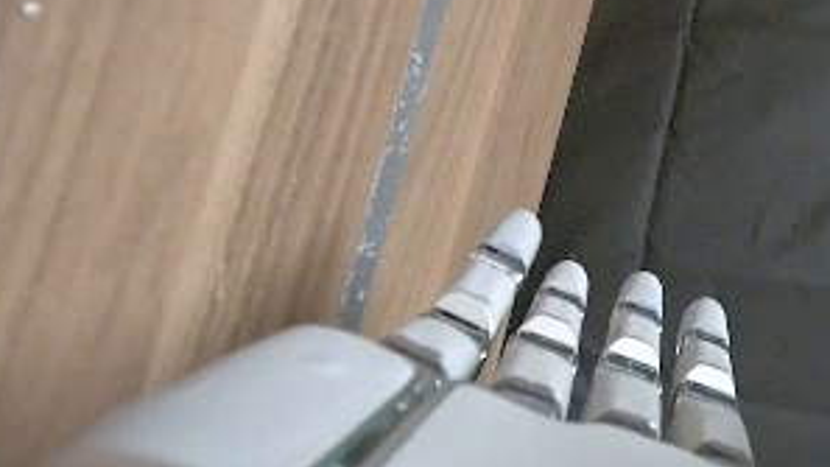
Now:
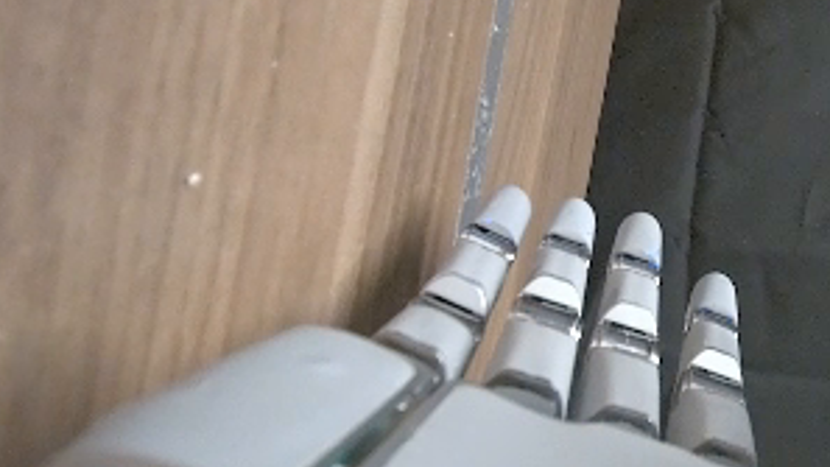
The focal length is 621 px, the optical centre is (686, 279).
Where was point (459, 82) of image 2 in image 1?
[388, 24]
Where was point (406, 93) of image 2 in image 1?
[320, 9]
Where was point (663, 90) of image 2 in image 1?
[627, 108]
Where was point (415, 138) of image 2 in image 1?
[328, 60]
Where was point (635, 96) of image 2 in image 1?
[599, 111]
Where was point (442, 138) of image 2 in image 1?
[363, 73]
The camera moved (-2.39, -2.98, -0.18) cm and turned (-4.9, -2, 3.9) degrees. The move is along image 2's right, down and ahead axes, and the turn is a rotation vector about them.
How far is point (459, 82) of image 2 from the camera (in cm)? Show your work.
Same point in image 1: (388, 24)
Lens distortion: small, but non-square pixels can throw off triangulation
Depth ≈ 21.0 cm
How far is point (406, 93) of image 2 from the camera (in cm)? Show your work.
Same point in image 1: (320, 9)
Lens distortion: small, but non-square pixels can throw off triangulation
Depth ≈ 17.3 cm
